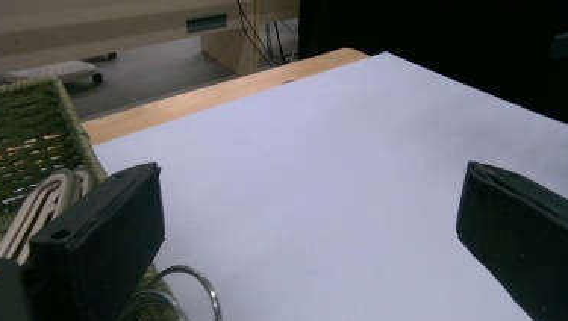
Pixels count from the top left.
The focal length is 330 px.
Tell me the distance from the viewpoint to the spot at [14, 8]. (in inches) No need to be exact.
42in
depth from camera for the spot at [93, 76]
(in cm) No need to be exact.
172cm
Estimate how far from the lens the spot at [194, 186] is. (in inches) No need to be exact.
14in
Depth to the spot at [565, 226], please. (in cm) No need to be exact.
6cm
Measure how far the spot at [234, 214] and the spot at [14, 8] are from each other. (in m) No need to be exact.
1.25m
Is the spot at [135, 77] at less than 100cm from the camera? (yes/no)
No
